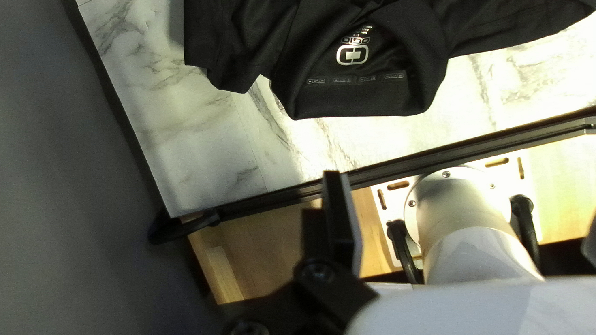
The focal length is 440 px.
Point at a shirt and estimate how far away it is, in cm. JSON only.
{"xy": [349, 28], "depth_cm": 49.5}
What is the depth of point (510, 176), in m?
0.528
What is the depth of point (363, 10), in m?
0.475
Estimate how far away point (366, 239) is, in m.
0.599
